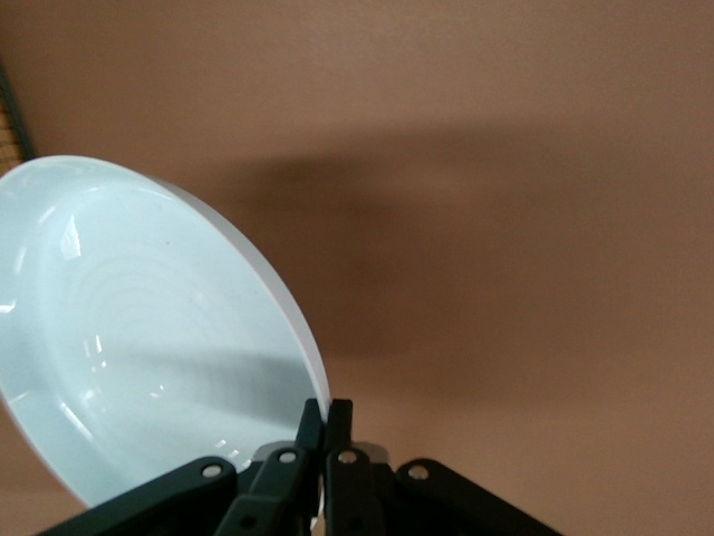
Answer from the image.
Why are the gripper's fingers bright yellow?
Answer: They aren't yellow; they're black.
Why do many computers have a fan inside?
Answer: A fan moves air over hot parts to keep them from overheating.
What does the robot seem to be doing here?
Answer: Holding a dish by its rim
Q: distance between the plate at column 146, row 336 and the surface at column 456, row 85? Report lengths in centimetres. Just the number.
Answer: 28.0
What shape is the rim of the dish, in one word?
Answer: Round
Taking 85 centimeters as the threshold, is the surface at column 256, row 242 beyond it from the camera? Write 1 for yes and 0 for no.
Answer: 0
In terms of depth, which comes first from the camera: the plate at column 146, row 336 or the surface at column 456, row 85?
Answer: plate at column 146, row 336
